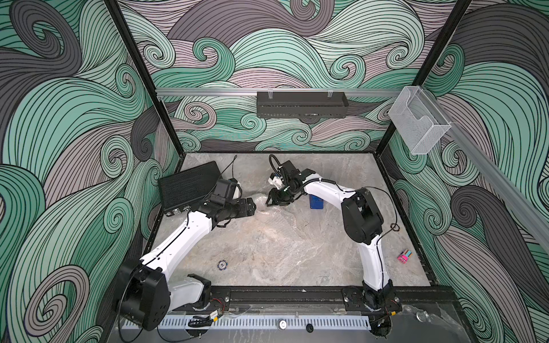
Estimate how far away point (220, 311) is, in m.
0.71
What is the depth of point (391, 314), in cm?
70.9
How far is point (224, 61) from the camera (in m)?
0.89
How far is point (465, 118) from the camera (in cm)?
72.4
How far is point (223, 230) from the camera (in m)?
0.93
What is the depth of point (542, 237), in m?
0.50
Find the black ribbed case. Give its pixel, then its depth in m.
(180, 192), 0.984 m
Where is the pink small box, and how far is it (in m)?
(403, 257), 0.823 m
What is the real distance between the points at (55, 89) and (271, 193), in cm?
71.5
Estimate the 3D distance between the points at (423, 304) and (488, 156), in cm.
54.7
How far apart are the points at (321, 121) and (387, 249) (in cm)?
68.3
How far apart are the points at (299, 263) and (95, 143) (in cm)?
84.2
